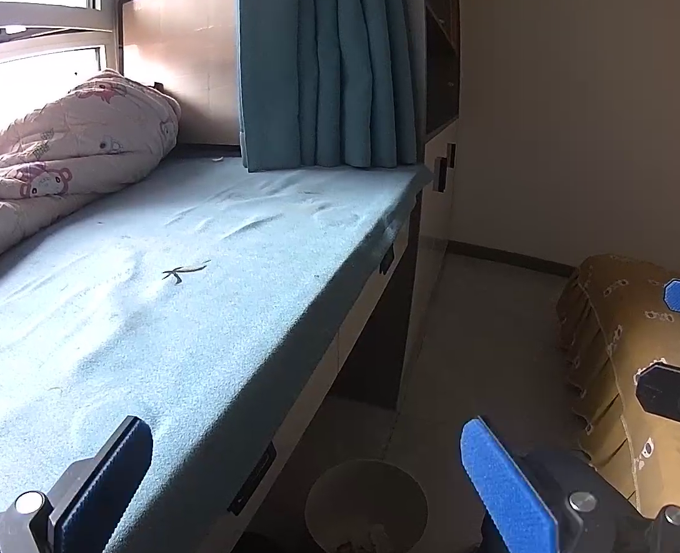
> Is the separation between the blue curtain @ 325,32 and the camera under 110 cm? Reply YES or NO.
YES.
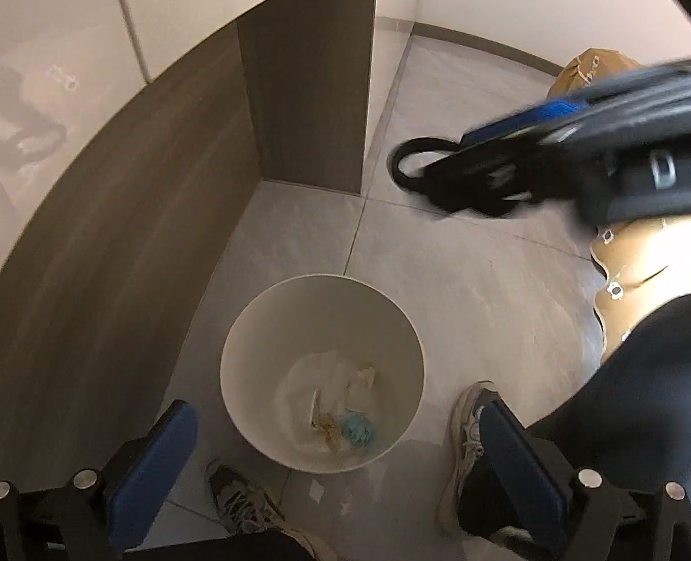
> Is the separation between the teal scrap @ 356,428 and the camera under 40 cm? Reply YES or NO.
NO.
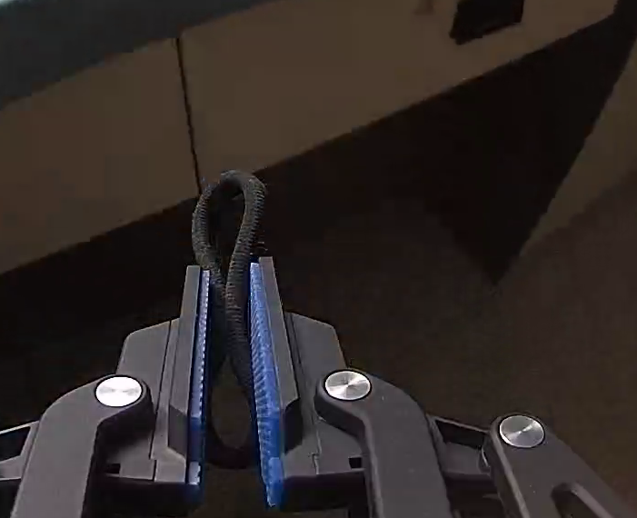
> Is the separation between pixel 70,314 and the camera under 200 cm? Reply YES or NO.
YES.
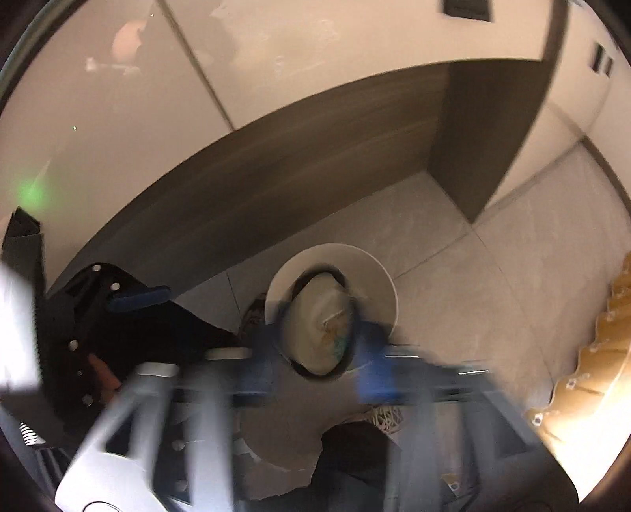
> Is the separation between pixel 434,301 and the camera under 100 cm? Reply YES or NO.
YES.
